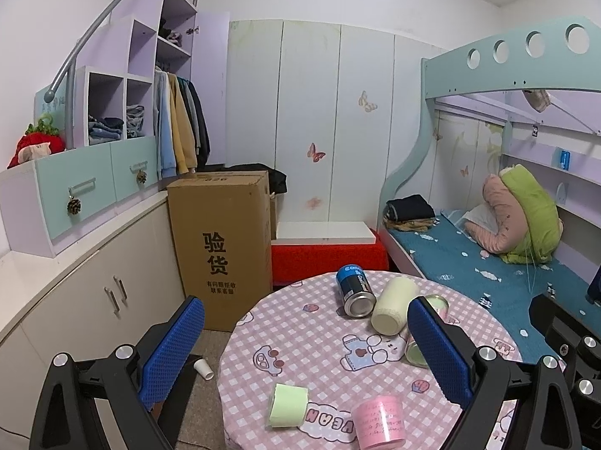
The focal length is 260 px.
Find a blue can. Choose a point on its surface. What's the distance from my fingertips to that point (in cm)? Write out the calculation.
Where the fingertips would meet: pixel (305, 293), depth ~ 13.1 cm
Blue can: pixel (356, 290), depth ~ 47.9 cm
Forward = object depth - fingertip depth = 47.9 - 13.1 = 34.8 cm
Right of the fingertips ~ 9.6 cm
Down from the fingertips ~ 8.9 cm
Straight-line distance = sqrt(forward**2 + right**2 + down**2) = sqrt(34.8**2 + 9.6**2 + 8.9**2) = 37.2 cm
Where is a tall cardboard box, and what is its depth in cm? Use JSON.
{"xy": [220, 214], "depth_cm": 108.1}
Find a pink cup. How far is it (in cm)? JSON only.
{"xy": [377, 417], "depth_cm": 23.6}
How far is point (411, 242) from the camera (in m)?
1.49
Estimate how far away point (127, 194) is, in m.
0.88
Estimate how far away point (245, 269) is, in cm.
119.1
